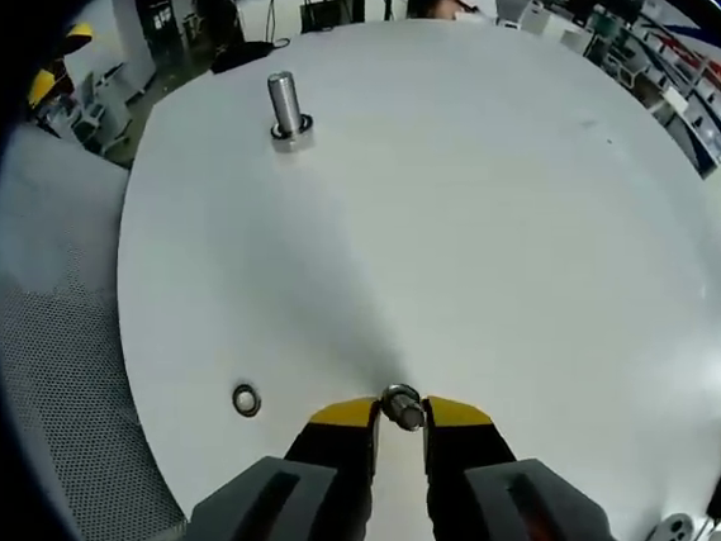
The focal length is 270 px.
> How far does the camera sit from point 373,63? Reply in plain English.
10.6 in, roughly.
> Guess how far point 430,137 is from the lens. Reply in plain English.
Depth: 7.9 in.
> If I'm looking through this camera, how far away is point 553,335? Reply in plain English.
Approximately 5.2 in.
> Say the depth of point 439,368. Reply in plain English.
The camera is 5.2 in from point 439,368.
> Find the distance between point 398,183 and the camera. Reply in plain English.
Around 7.2 in.
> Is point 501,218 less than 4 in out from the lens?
No
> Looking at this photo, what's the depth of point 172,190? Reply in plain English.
About 7.9 in.
